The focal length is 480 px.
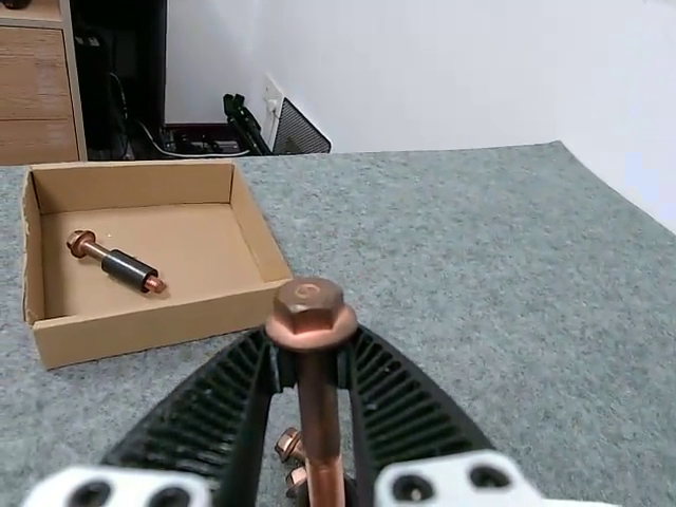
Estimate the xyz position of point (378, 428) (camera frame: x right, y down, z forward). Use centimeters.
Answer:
(1.0, 3.4, 9.2)

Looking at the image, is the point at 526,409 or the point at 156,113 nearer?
the point at 526,409

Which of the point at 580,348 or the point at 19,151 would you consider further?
the point at 19,151

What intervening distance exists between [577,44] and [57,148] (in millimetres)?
1110

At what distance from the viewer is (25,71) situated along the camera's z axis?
3.362 ft

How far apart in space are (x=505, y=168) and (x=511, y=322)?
0.926 ft

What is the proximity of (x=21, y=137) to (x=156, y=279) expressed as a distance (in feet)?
3.267

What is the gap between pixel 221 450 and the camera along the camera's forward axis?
8.7 centimetres

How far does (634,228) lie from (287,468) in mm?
475

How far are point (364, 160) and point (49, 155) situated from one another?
0.929m

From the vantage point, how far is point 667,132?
0.551 metres

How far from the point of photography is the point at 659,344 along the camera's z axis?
15.62 inches

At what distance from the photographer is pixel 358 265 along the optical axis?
1.391 feet

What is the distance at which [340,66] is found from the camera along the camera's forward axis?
108.3 cm

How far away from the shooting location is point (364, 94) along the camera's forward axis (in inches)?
40.20

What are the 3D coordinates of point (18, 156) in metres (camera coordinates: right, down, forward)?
(-0.721, -0.216, 1.133)

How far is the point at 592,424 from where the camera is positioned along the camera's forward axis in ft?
1.074

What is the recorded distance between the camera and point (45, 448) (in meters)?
0.265

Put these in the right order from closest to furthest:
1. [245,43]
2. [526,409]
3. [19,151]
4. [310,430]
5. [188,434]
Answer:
[188,434], [310,430], [526,409], [19,151], [245,43]

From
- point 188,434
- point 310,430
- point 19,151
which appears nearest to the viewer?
point 188,434

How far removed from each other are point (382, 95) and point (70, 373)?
2.690ft

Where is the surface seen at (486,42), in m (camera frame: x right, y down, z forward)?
(0.248, -0.315, 0.737)

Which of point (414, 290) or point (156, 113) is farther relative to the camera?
point (156, 113)
